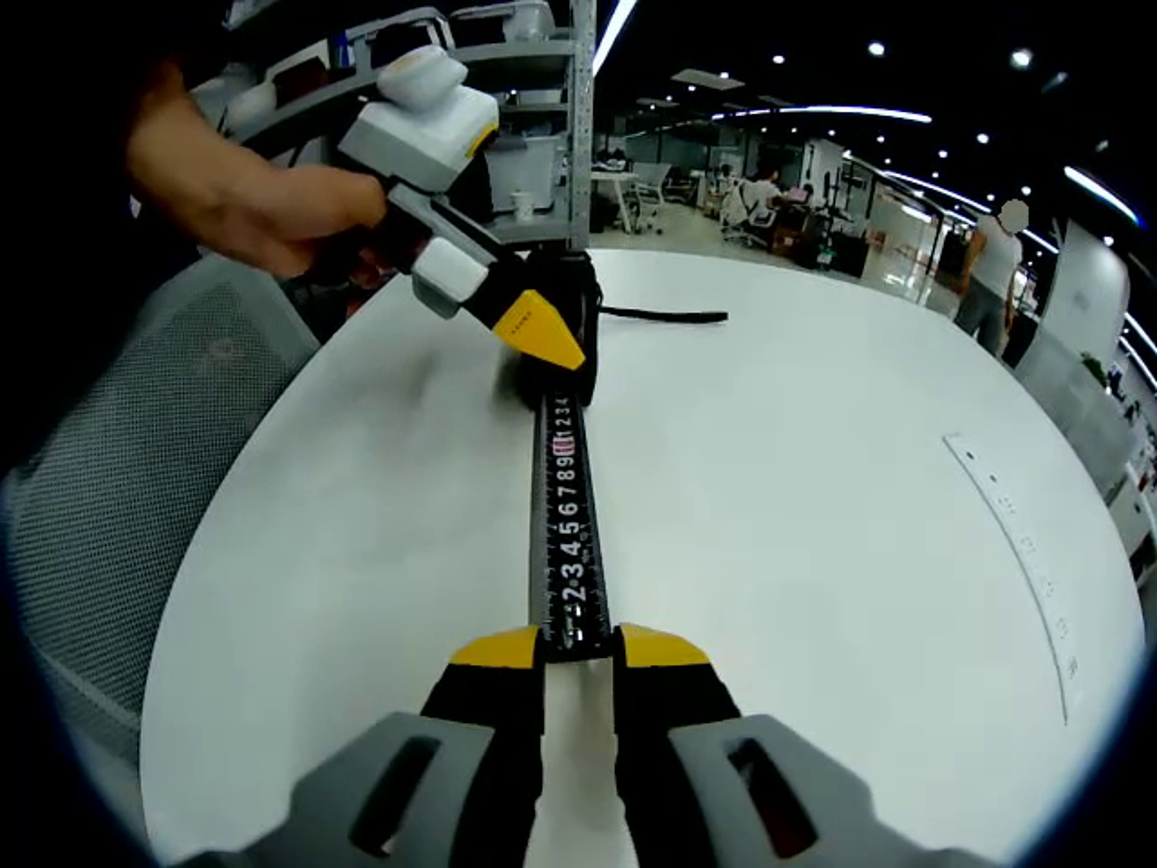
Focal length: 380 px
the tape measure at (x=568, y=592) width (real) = 25 millimeters
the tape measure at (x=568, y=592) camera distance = 125 millimeters
